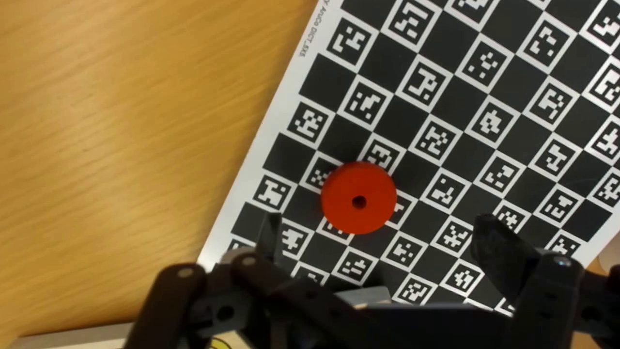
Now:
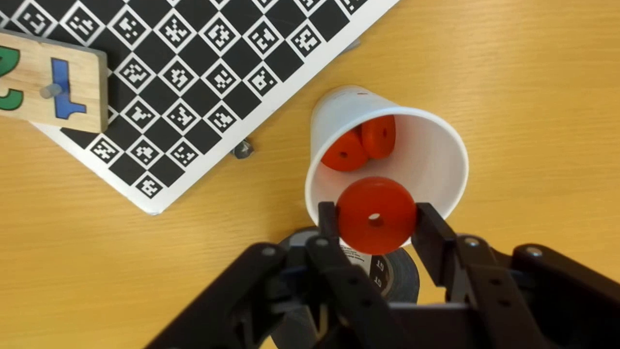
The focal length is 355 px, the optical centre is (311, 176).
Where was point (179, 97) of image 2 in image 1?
[465, 297]
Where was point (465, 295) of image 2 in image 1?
on the gripper
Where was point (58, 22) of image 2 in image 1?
[330, 273]
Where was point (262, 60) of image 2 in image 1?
[560, 228]
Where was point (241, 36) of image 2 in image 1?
[531, 213]
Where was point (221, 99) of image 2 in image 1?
hidden
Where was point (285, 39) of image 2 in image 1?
[585, 197]
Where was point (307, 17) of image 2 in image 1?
[611, 166]
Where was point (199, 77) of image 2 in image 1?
hidden
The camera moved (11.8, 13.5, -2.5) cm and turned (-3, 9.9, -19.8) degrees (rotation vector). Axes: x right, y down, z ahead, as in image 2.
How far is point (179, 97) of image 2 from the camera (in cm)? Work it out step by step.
Match in image 1: (465, 297)
Lens distortion: small
Corrected for the turn = (465, 297) rotated by (3, -9.9, 19.8) degrees = (353, 304)
Disparity in y = 304 - 97 = 207 px
Pixels from centre = 304 - 176 = 128 px
Depth = (focal length * move down - pixels from centre * move ahead) / disparity = (355 * 13.5 - 128 * (-2.5)) / 207 = (4792.5 - (-320)) / 207 = 5112.5 / 207 = 24.7 cm
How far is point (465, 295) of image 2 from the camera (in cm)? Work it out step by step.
Match in image 1: it moves with the camera, so can't triangulate
Depth by eye ≈ 10.2 cm
